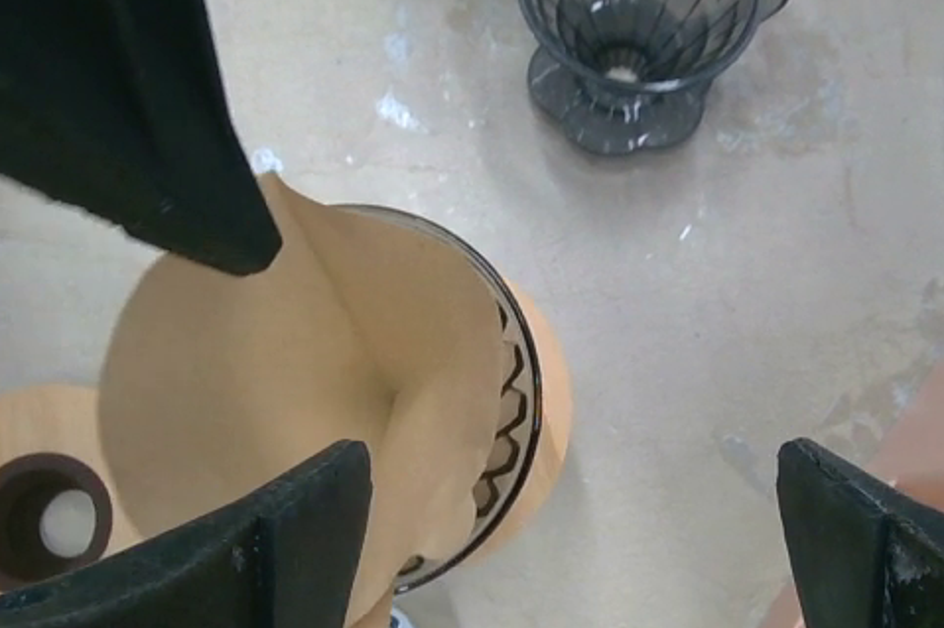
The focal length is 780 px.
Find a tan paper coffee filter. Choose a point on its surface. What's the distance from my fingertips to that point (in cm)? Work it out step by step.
Where the fingertips would meet: pixel (572, 454), depth ≈ 15.0 cm
Tan paper coffee filter: pixel (361, 337), depth ≈ 25.2 cm
Ahead = object depth − fingertip depth = 25.2 − 15.0 = 10.2 cm
Right of the fingertips ≈ -6.9 cm
Down from the fingertips ≈ -2.7 cm
Straight-line distance = √(ahead² + right² + down²) = √(10.2² + (-6.9)² + (-2.7)²) = 12.6 cm
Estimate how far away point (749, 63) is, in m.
0.415
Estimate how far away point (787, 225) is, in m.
0.400
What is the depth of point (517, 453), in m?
0.203
